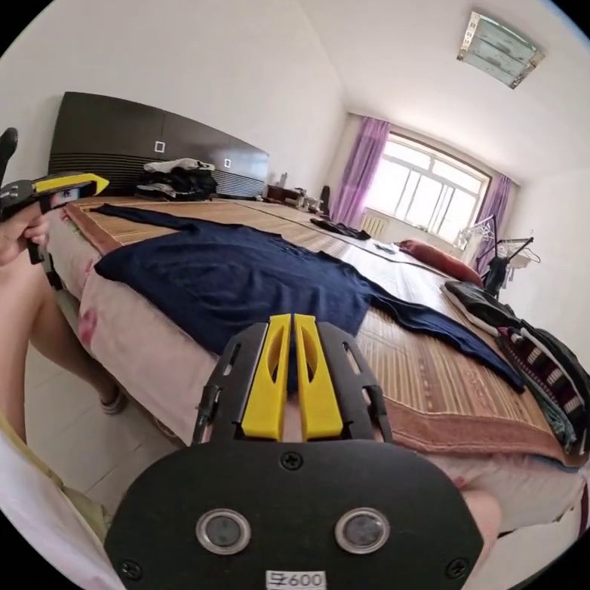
The depth of the point at x=298, y=209 minus the depth of the point at x=422, y=379 comes out to 236.0 centimeters.
From where the picture was taken, the point at x=469, y=202 is about 365.7 centimeters away.
Seen from the camera, the point at x=115, y=301 lies at a depth of 32.3 centimeters.
